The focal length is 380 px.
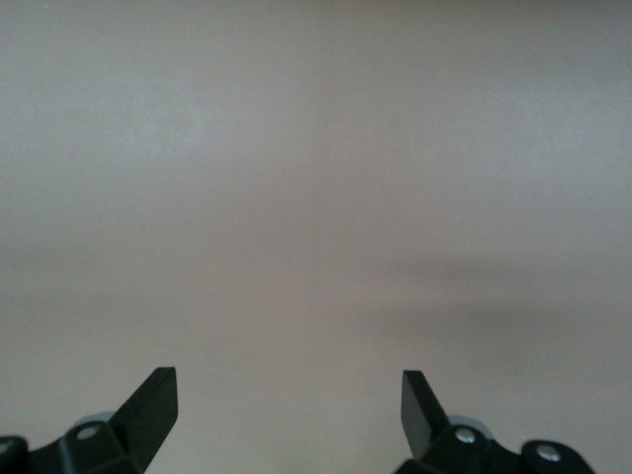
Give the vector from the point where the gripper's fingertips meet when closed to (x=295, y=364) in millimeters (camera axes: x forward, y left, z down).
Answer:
(432, 25, 137)

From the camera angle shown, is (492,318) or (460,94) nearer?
(460,94)

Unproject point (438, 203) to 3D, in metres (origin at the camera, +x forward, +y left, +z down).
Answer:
(0.552, -0.174, -0.050)

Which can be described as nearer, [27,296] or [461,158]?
[461,158]

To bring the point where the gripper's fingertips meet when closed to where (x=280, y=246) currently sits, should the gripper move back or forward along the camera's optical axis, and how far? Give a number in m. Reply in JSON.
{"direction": "forward", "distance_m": 0.401}

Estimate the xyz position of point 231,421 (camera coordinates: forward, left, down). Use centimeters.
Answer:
(61.2, 14.0, 29.4)

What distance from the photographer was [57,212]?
55.9 cm

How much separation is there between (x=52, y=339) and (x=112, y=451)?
0.619 metres

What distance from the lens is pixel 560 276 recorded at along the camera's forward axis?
1.862ft

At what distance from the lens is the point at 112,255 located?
569 mm

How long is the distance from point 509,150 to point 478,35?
0.162m

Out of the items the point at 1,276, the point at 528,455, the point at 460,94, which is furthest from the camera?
the point at 1,276

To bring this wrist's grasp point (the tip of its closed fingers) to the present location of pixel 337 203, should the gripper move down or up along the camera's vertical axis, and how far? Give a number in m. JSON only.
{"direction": "up", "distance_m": 0.110}

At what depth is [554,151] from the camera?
53.8 centimetres

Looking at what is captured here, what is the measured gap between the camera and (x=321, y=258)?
567 mm

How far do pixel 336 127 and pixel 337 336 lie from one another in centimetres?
31.0

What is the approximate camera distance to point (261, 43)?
0.518m

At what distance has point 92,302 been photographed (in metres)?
0.582

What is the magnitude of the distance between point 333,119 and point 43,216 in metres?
0.448

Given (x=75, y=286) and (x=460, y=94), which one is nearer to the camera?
(x=460, y=94)

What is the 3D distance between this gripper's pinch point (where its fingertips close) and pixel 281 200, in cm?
40.8

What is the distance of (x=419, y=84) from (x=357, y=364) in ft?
1.386

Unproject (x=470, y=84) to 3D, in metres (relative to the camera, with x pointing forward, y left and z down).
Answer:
(0.524, -0.210, -0.213)

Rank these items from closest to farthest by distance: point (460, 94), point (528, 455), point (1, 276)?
point (528, 455) < point (460, 94) < point (1, 276)

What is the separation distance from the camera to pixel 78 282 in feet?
1.893

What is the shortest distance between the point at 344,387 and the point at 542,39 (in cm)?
57.7

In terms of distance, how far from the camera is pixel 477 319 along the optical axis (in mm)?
580
